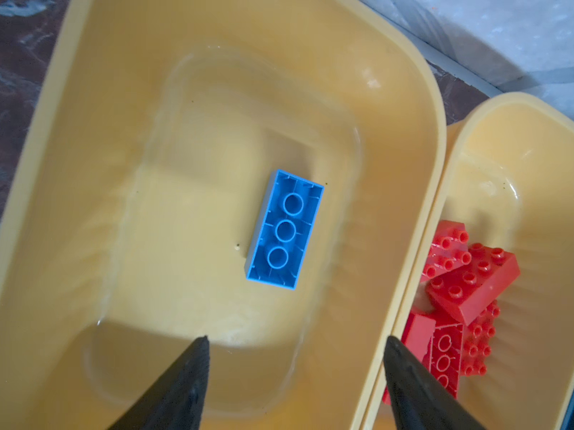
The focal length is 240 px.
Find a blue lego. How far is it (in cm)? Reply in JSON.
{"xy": [291, 202], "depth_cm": 15.1}
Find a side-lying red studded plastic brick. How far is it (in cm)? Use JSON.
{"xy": [466, 288], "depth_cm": 18.4}
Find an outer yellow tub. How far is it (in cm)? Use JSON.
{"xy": [193, 96], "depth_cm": 14.6}
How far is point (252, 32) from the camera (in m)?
0.129
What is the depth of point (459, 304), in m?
0.178
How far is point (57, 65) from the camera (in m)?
0.080
